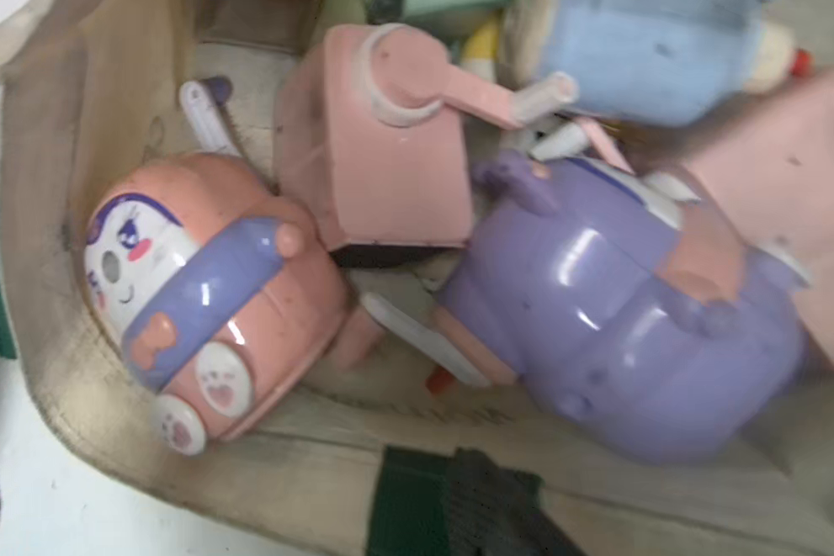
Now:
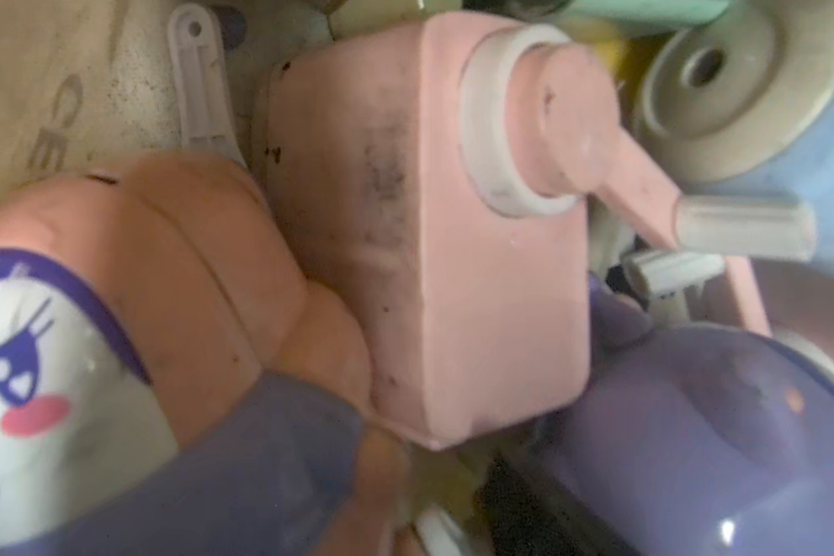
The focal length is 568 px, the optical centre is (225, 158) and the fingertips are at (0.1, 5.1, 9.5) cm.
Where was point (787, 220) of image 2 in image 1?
[548, 84]
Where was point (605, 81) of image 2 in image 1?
[432, 41]
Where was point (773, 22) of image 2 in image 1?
out of view
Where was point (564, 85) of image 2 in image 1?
[396, 47]
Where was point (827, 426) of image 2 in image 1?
[579, 186]
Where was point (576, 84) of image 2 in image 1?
[407, 46]
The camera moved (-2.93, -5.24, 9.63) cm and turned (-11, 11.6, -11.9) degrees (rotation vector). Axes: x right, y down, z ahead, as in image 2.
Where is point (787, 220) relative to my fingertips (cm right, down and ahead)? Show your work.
In image 1: (548, 84)
Lens distortion: small
Corrected for the turn = (548, 84) rotated by (11, -11.6, 11.9) degrees = (436, 36)
Parallax in x = 436 − 787 = -351 px
Pixels from centre = 436 − 225 = 211 px
Depth = (focal length × move right − pixels from centre × move ahead) ÷ parallax = (568 × (-2.93) − 211 × 9.63) ÷ (-351) = (-1664.24 − 2031.93) ÷ (-351) = -3696.17 ÷ (-351) = 10.5 cm
Right of the camera = (x − centre x) × depth ÷ focal length = (787 − 225) × 10.5 ÷ 568 = 10.4 cm
Down from the camera = (y − centre y) × depth ÷ focal length = (220 − 158) × 10.5 ÷ 568 = 1.1 cm
From the fingertips = (right, down, depth) − fingertips = (10.4, 1.1, 10.5) − (0.1, 5.1, 9.5) = (10.3, -4.0, 1.0) cm
Would the fingertips close on that exact spot? no
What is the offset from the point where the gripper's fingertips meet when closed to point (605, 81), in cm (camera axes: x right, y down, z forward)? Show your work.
In image 1: (432, 41)
Lens distortion: small
Corrected for the turn = (432, 41) rotated by (11, -11.6, 11.9) degrees = (347, -34)
Parallax in x = 347 − 605 = -258 px
Pixels from centre = 347 − 225 = 122 px
Depth = (focal length × move right − pixels from centre × move ahead) ÷ parallax = (568 × (-2.93) − 122 × 9.63) ÷ (-258) = (-1664.24 − 1174.86) ÷ (-258) = -2839.1 ÷ (-258) = 11.0 cm
Right of the camera = (x − centre x) × depth ÷ focal length = (605 − 225) × 11.0 ÷ 568 = 7.4 cm
Down from the camera = (y − centre y) × depth ÷ focal length = (81 − 158) × 11.0 ÷ 568 = -1.5 cm
From the fingertips = (right, down, depth) − fingertips = (7.4, -1.5, 11.0) − (0.1, 5.1, 9.5) = (7.3, -6.6, 1.5) cm
Would the fingertips close on that exact spot? no
